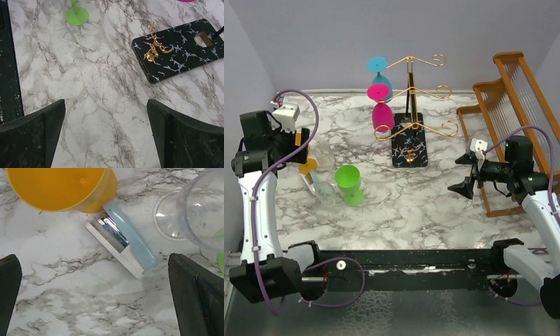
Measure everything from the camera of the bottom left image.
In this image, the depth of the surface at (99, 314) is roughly 40 cm.
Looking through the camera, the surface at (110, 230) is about 36 cm away.
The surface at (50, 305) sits 40 cm from the camera.
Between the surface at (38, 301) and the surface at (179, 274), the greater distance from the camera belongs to the surface at (38, 301).
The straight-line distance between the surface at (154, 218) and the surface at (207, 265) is 9 cm.
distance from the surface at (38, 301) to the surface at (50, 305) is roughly 2 cm
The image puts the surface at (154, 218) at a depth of 38 cm.
